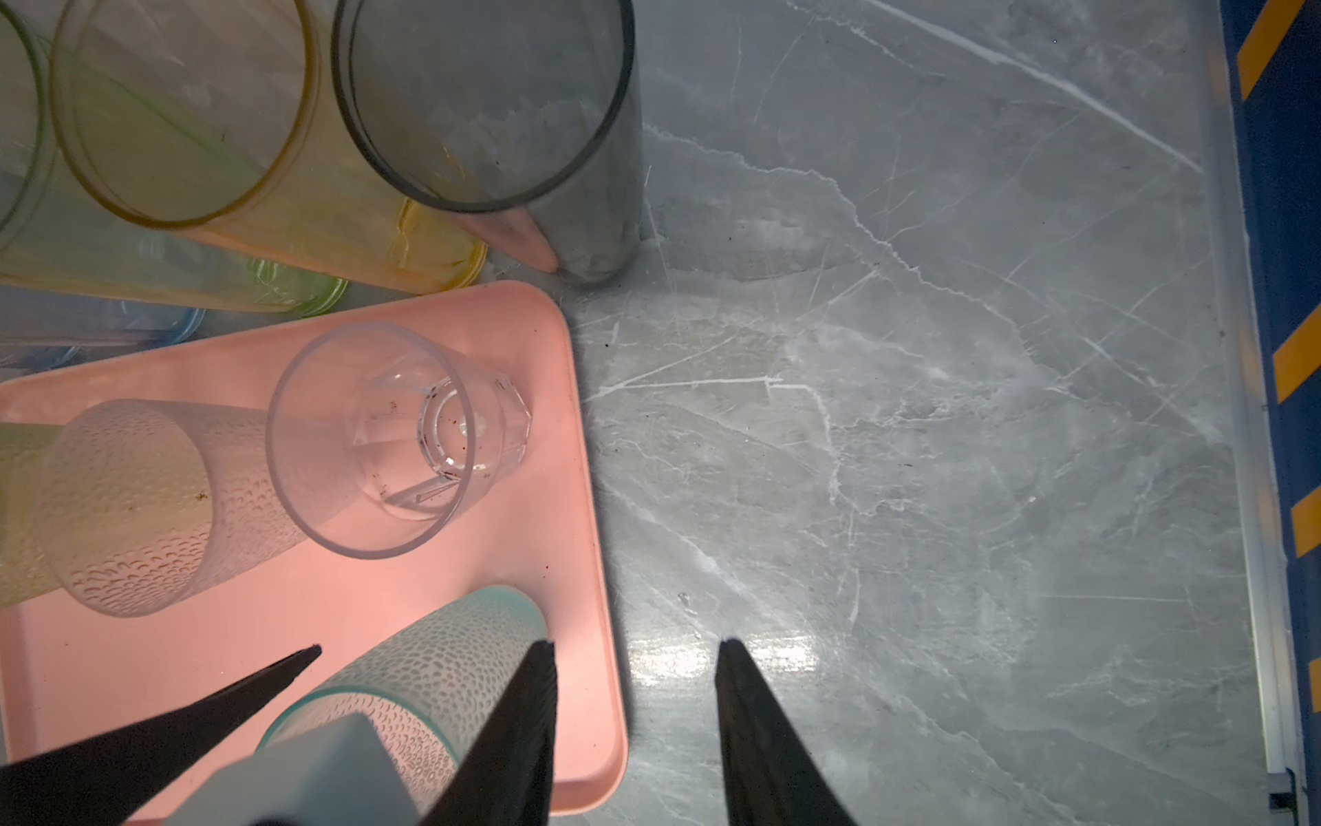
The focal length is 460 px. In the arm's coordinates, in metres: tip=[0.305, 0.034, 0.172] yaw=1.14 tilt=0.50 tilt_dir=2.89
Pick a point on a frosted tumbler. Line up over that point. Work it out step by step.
Frosted tumbler: pixel (428, 683)
Where the gripper would land: (678, 510)
Error right in the picture ≈ -0.083 m
Error up in the picture ≈ -0.038 m
Picture right, in the arm's axes = (cos(yaw), sin(yaw)) = (cos(1.14), sin(1.14)) = (0.418, 0.909)
Picture up, in the arm's axes = (-sin(yaw), cos(yaw)) = (-0.909, 0.418)
Move = error right × picture right + error up × picture up = -0.083 × (0.418, 0.909) + (-0.038) × (-0.909, 0.418) = (0.000, -0.091) m
Target = tip + move = (0.305, 0.034) + (0.000, -0.091) = (0.305, -0.057) m
Length of the move = √(0.000² + (-0.091)²) = 0.091 m
Lined up already (within 0.02 m)? 0.091 ≥ 0.02, so no
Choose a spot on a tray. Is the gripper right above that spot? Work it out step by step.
Tray: pixel (186, 658)
Where the gripper would land: (678, 510)
Error right in the picture ≈ -0.299 m
Error up in the picture ≈ -0.090 m
Picture right, in the arm's axes = (cos(yaw), sin(yaw)) = (cos(1.14), sin(1.14)) = (0.418, 0.909)
Picture up, in the arm's axes = (-sin(yaw), cos(yaw)) = (-0.909, 0.418)
Move = error right × picture right + error up × picture up = -0.299 × (0.418, 0.909) + (-0.090) × (-0.909, 0.418) = (-0.043, -0.309) m
Target = tip + move = (0.305, 0.034) + (-0.043, -0.309) = (0.262, -0.275) m
Length of the move = √((-0.043)² + (-0.309)²) = 0.312 m
Lined up (within 0.02 m)? 0.312 ≥ 0.02, so no
